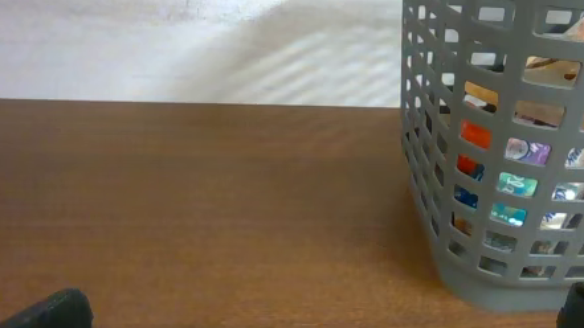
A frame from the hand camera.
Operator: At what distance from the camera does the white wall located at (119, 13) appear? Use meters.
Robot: Depth: 0.580 m.
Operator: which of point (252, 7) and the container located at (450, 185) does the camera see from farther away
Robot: The farther one is point (252, 7).
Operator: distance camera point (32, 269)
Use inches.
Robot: That's 13.9 in.
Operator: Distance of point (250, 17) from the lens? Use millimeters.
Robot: Roughly 572 mm from the viewpoint.
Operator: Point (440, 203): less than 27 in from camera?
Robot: Yes
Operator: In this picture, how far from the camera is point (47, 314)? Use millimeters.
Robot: About 86 mm from the camera.
